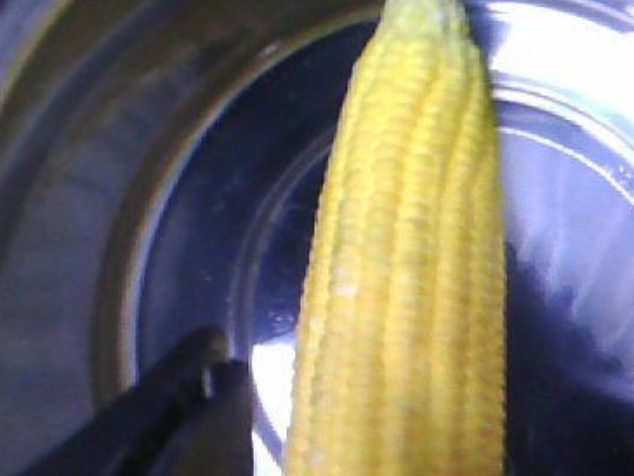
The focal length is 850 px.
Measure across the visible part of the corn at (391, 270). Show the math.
Actual span ≈ 4.1 cm
Edge pixels: (308, 267), (504, 275)
Span in the image = √((504 - 308)² + (275 - 267)²) = 196 px
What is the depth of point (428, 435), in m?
0.151
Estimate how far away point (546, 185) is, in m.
0.246
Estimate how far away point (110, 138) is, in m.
0.207
